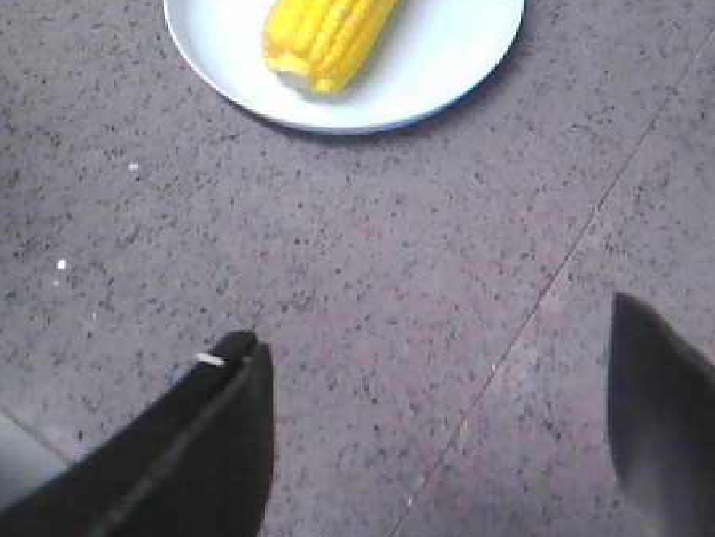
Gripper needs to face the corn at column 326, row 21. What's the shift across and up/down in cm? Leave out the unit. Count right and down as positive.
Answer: -5.2, -0.7
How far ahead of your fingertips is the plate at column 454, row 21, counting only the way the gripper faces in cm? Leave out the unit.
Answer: 32.4
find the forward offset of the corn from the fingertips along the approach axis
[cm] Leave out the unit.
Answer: 26.2
